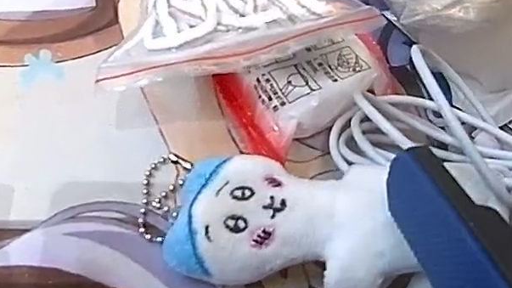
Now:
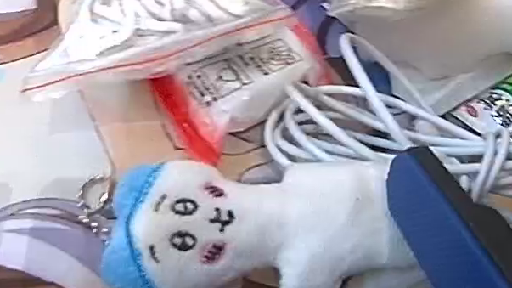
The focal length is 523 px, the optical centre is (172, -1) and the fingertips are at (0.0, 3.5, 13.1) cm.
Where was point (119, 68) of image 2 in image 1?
[202, 60]
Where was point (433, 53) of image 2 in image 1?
[494, 66]
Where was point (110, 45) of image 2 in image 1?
[191, 38]
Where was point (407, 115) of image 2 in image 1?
[468, 126]
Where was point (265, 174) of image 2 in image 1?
[326, 178]
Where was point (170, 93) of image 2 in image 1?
[236, 97]
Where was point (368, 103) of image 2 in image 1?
[439, 115]
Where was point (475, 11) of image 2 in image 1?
out of view
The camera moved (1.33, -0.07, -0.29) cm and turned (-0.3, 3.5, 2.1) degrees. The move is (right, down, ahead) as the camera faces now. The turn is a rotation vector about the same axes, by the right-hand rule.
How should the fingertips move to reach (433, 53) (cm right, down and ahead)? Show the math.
In image 1: (494, 66)
Lens distortion: too large to triangulate
Depth ≈ 18.5 cm
Right of the camera ≈ 10.2 cm
Down from the camera ≈ 2.1 cm
Offset = (right, down, depth) - fingertips = (10.2, 2.1, 18.5) - (0.0, 3.5, 13.1) = (10.2, -1.4, 5.4) cm
Between the fingers? no
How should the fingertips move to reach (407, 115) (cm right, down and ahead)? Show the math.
In image 1: (468, 126)
Lens distortion: too large to triangulate
Depth ≈ 17.5 cm
Right of the camera ≈ 8.6 cm
Down from the camera ≈ 4.3 cm
Offset = (right, down, depth) - fingertips = (8.6, 4.3, 17.5) - (0.0, 3.5, 13.1) = (8.6, 0.8, 4.4) cm
Between the fingers? no
